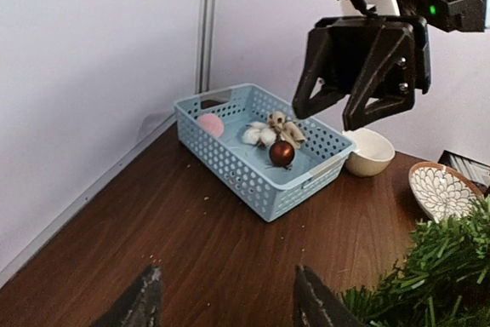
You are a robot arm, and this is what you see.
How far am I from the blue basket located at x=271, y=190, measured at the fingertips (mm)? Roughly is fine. roughly 290 millimetres
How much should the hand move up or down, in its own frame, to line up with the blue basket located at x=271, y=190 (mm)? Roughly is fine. 139 millimetres down
